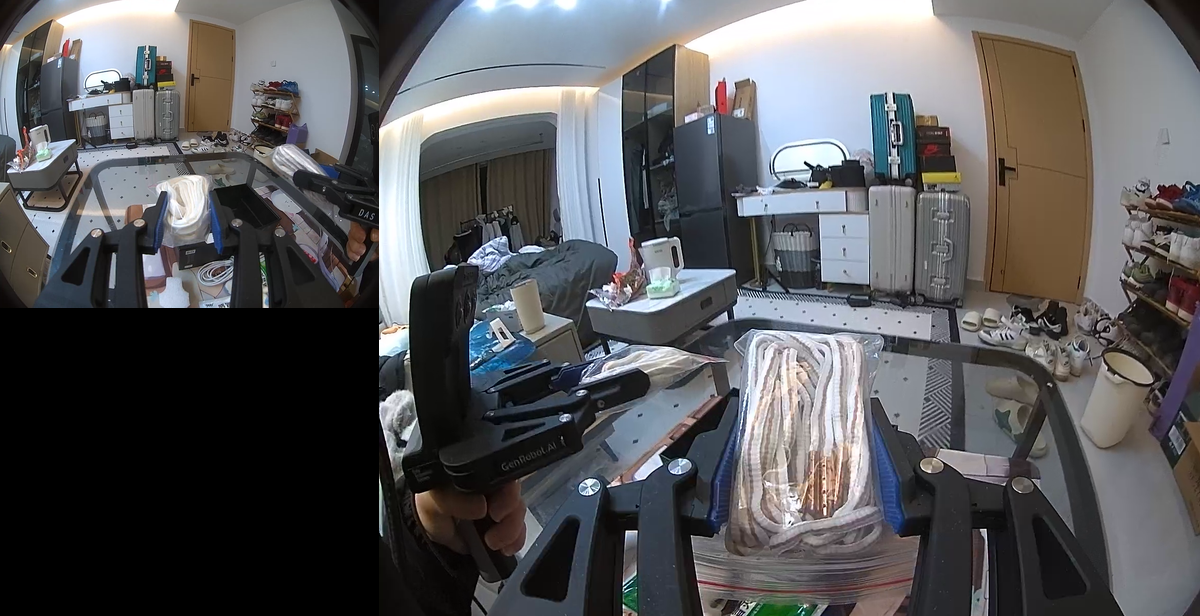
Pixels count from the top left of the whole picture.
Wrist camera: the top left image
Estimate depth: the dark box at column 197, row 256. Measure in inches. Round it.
It's 7 in away.

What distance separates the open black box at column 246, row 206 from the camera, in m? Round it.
Maybe 0.29 m.

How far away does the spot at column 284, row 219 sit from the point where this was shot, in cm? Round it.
I'd estimate 28 cm.

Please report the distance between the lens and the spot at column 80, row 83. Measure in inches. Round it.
About 67 in.

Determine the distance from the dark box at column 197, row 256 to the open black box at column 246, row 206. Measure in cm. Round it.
They're about 17 cm apart.

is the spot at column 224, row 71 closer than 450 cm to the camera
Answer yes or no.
yes

